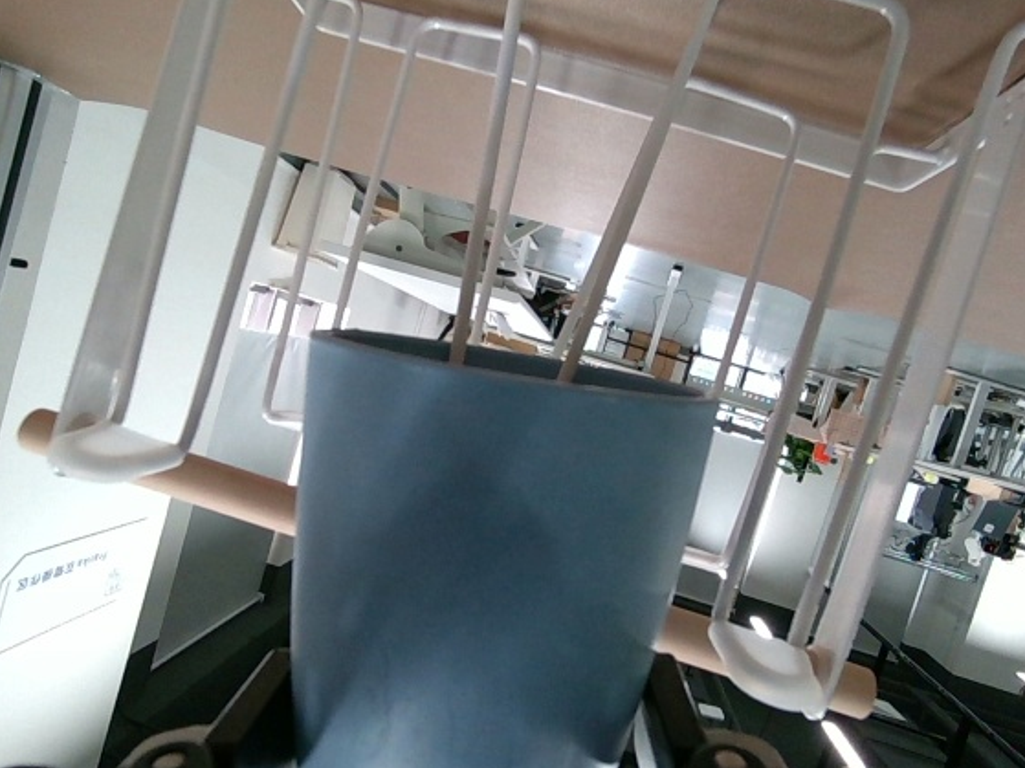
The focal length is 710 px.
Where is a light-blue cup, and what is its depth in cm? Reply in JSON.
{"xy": [497, 512], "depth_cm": 10.8}
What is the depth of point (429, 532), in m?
0.109
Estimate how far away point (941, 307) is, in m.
0.175
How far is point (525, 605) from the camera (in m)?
0.112
